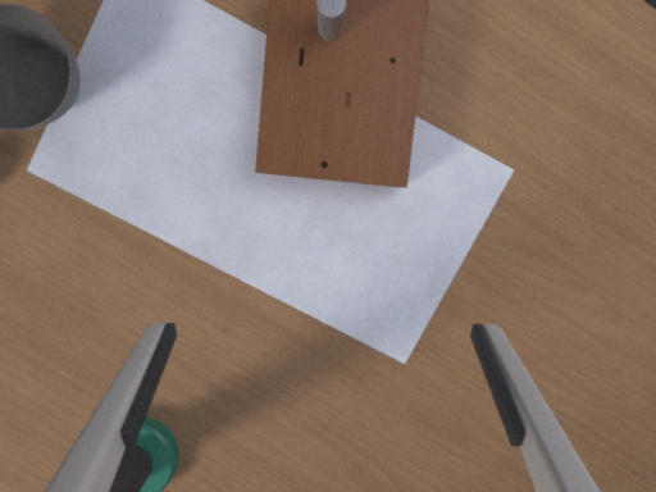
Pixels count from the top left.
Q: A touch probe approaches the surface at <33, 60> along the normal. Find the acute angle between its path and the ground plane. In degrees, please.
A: 90
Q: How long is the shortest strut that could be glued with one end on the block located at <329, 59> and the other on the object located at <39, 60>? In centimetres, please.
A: 17.1
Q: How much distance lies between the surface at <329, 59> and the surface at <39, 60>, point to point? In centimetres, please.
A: 29.7
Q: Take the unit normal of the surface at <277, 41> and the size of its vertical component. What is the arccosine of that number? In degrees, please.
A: 0
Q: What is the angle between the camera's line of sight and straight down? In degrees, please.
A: 7
